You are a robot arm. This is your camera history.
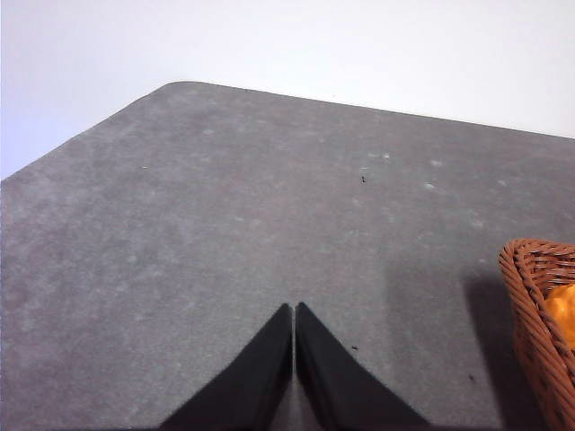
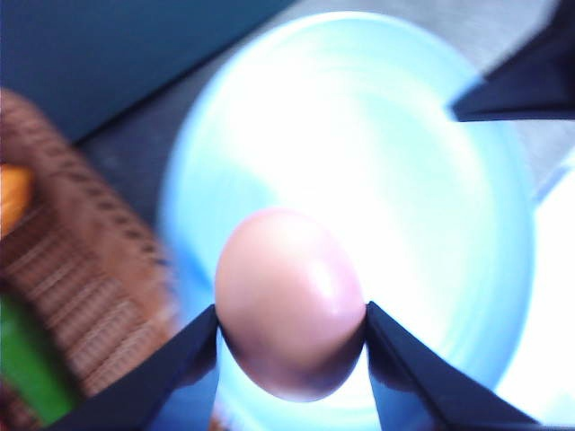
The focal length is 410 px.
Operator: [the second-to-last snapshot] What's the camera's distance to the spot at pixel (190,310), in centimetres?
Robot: 29 cm
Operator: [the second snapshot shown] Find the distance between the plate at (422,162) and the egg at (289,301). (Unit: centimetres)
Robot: 16 cm
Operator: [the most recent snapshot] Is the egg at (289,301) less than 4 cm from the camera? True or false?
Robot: false
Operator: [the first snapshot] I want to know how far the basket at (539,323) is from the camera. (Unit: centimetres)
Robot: 22 cm
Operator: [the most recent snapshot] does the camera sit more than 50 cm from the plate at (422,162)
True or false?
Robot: false
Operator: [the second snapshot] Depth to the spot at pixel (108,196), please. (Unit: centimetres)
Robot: 23 cm
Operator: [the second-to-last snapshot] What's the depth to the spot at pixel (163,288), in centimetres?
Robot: 30 cm
